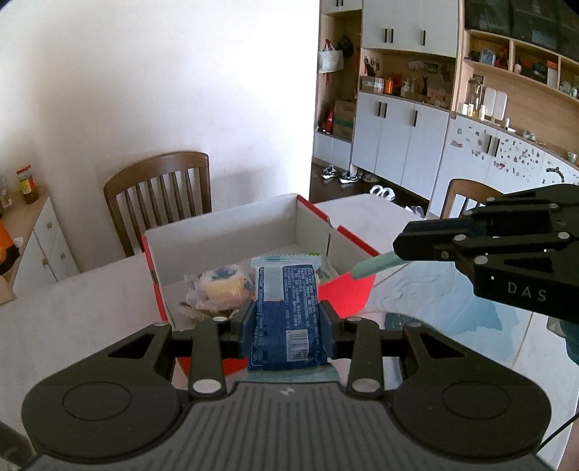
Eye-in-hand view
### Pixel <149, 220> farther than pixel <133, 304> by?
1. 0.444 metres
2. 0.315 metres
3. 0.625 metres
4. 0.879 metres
3

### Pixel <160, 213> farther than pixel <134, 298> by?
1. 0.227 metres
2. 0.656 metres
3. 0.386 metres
2

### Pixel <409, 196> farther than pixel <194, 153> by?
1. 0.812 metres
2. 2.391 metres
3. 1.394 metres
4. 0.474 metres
3

